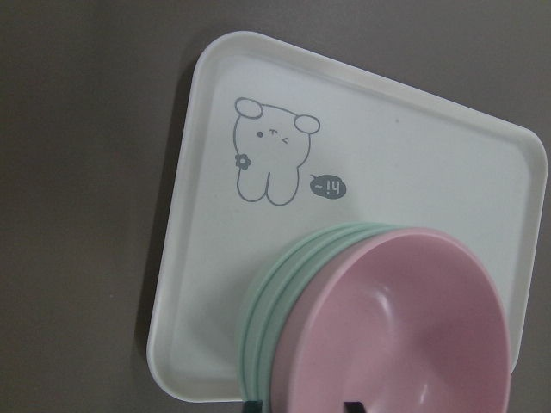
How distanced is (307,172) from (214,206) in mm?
67

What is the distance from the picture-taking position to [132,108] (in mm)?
226

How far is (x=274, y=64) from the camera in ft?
0.83

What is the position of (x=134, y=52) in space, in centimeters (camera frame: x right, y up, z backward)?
(-8.0, 8.8, -22.6)

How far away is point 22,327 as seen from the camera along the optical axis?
8.32 inches

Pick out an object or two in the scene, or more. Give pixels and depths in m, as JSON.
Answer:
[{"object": "pink bowl", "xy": [405, 336], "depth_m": 0.227}, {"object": "green bowls", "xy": [275, 301], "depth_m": 0.181}]

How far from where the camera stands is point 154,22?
22.9 cm

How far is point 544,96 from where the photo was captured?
35.4cm

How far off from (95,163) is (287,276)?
0.408ft

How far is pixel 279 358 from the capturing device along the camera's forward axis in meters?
0.17

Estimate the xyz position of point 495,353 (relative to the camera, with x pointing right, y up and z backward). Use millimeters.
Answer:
(118, -78, -214)

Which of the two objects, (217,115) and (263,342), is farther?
(217,115)

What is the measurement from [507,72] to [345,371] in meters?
0.28

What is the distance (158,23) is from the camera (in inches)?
9.03

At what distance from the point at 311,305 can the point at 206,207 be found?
0.346 ft

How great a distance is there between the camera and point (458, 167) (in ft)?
1.04

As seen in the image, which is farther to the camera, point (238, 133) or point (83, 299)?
point (238, 133)

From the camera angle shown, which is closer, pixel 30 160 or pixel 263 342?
pixel 263 342
